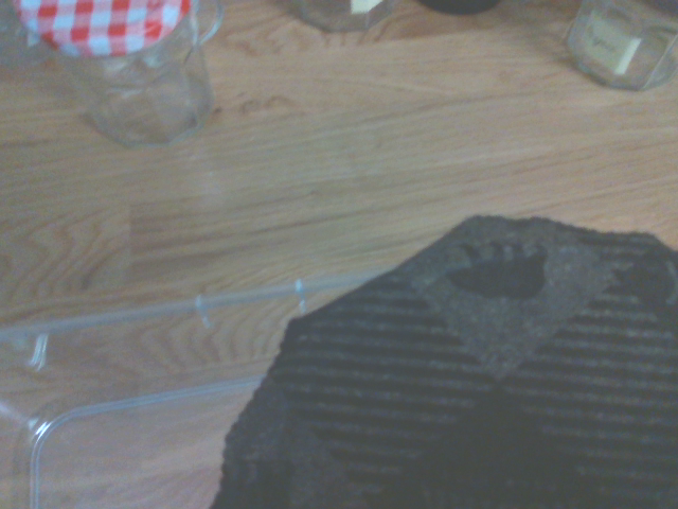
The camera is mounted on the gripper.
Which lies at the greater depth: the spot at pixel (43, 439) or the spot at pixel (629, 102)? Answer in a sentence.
Out of the spot at pixel (43, 439) and the spot at pixel (629, 102), the one further from the camera is the spot at pixel (629, 102).
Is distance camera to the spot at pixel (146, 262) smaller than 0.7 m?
yes
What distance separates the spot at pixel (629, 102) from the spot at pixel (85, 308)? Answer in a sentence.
The real-world distance between the spot at pixel (629, 102) and the spot at pixel (85, 308) is approximately 0.338 m.
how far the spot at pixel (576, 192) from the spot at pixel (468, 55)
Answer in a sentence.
distance from the spot at pixel (576, 192) to the spot at pixel (468, 55) is roughly 0.115 m
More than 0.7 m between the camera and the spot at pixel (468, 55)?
no
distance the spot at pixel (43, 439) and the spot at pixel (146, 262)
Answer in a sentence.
The direct distance between the spot at pixel (43, 439) and the spot at pixel (146, 262) works out to 0.098 m.
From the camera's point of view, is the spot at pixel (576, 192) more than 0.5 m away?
no
